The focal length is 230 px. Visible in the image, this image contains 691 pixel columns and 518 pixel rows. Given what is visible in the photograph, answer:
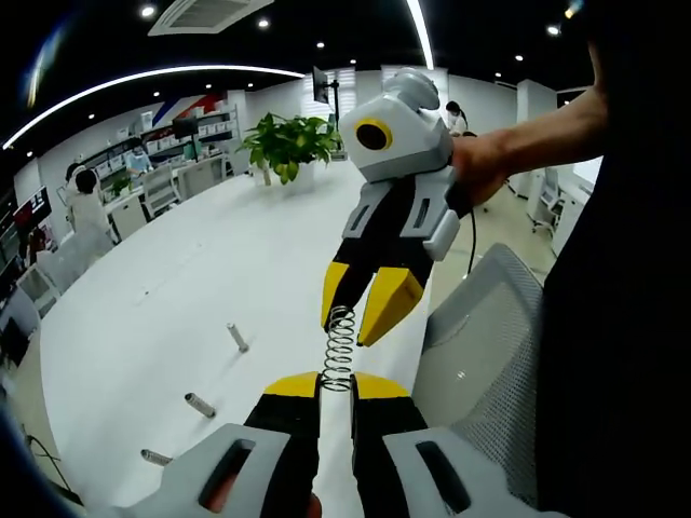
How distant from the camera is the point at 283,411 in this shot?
0.068 m

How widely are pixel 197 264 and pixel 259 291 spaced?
0.230 meters

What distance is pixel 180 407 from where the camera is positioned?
8.47 inches

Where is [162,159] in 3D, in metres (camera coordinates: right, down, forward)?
(-4.087, -2.529, 3.594)

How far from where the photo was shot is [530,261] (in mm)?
1737

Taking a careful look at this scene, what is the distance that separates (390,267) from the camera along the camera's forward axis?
5.20 inches

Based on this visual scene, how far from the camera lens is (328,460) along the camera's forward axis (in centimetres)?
18.3

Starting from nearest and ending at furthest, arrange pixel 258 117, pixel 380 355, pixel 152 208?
1. pixel 380 355
2. pixel 152 208
3. pixel 258 117

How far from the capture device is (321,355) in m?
0.299

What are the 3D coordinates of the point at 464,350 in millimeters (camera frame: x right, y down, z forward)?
(160, 105, 250)

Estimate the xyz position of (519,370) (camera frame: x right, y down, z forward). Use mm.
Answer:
(181, 102, 160)

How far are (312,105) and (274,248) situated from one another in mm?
6259

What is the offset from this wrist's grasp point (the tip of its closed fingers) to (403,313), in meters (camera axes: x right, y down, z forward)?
(0.034, -0.032, 0.015)

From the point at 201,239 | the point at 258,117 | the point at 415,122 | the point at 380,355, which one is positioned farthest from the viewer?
the point at 258,117

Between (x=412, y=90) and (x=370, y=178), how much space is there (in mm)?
85

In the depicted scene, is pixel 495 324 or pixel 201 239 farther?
pixel 201 239

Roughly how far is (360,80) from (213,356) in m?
6.273

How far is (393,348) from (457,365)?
9.4cm

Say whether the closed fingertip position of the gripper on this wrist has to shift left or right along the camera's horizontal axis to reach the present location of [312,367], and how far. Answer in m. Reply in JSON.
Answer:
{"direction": "left", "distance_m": 0.041}

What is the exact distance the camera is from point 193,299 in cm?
39.2

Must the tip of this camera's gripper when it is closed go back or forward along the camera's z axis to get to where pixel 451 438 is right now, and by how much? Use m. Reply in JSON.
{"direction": "back", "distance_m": 0.068}

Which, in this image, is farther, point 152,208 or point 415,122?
point 152,208

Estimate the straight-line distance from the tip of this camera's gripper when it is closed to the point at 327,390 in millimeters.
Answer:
170

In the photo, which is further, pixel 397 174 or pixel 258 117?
pixel 258 117

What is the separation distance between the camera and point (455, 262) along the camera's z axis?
180.0 cm

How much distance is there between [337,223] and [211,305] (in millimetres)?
388

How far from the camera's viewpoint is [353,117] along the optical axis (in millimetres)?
137
